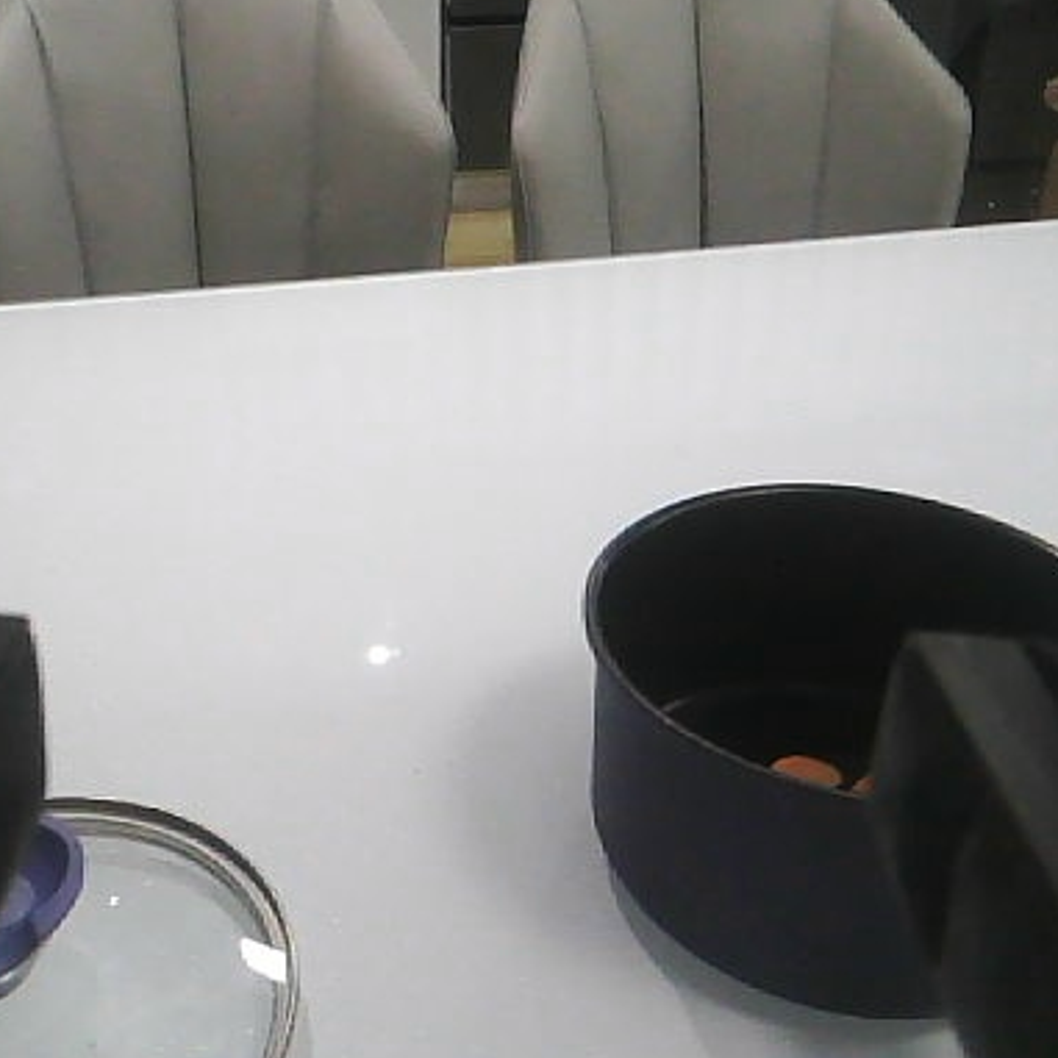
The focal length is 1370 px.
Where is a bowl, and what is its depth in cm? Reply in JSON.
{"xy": [751, 612], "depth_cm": 50.3}
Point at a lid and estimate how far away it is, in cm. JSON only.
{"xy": [148, 1023], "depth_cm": 39.4}
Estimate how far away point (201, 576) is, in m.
0.605
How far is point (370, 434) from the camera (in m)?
0.732
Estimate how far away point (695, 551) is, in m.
0.486
